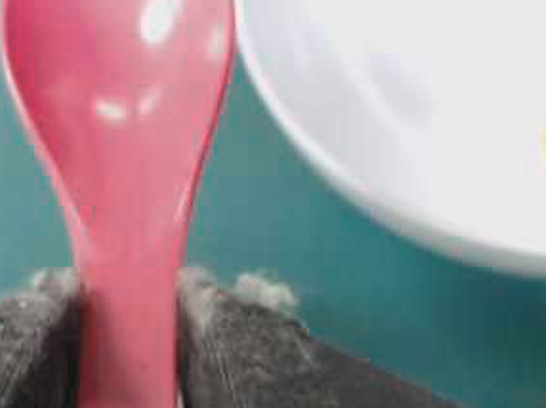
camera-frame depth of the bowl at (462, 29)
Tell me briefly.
345 mm, roughly.

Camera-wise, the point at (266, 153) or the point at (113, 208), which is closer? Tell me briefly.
The point at (113, 208) is nearer the lens.

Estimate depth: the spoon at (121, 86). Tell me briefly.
Estimated at 160 mm.

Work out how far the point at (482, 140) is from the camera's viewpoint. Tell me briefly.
330 mm or so.

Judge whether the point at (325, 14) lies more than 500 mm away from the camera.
No.

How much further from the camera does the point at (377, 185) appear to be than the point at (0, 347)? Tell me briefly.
That's about 188 mm.

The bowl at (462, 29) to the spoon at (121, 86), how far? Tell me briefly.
Estimated: 200 mm.

